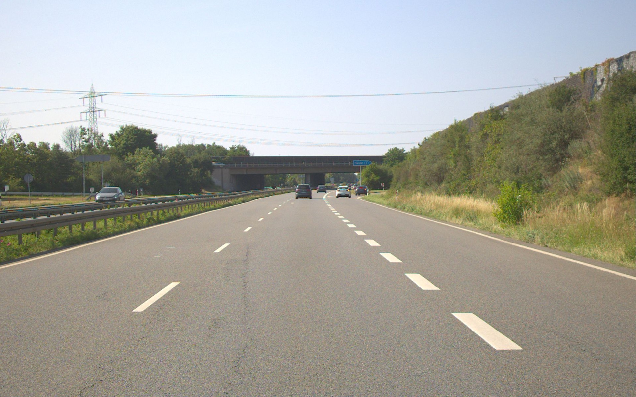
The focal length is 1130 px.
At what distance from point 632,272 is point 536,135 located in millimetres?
31855

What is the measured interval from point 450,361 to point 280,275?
31.2ft

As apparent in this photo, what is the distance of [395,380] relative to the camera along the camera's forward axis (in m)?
8.86

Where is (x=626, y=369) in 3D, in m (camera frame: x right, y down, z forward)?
(2.60, 1.45, 9.49)

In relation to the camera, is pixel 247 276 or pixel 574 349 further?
pixel 247 276

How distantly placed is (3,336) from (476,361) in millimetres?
4864

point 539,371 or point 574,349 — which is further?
point 574,349

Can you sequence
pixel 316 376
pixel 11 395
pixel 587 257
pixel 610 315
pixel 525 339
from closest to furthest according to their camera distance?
pixel 11 395, pixel 316 376, pixel 525 339, pixel 610 315, pixel 587 257

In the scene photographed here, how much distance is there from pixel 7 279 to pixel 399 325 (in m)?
8.71

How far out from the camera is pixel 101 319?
12950 mm

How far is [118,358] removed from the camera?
9.99m

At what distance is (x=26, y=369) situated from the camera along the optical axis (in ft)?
31.0

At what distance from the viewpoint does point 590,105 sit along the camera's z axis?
50413mm

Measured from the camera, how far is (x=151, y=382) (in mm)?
8728

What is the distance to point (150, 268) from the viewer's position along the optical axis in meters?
20.9

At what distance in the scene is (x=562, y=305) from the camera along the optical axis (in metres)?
14.6

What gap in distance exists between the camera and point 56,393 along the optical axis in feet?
27.0

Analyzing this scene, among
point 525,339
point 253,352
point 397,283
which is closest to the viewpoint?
point 253,352

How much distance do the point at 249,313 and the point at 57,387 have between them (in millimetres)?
5173

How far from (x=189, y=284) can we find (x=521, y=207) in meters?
18.9

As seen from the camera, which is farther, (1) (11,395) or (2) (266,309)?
(2) (266,309)

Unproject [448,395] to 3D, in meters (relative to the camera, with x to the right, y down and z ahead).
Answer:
(0.97, 1.46, 8.26)

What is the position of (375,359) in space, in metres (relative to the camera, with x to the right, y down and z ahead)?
(0.53, 1.46, 10.11)
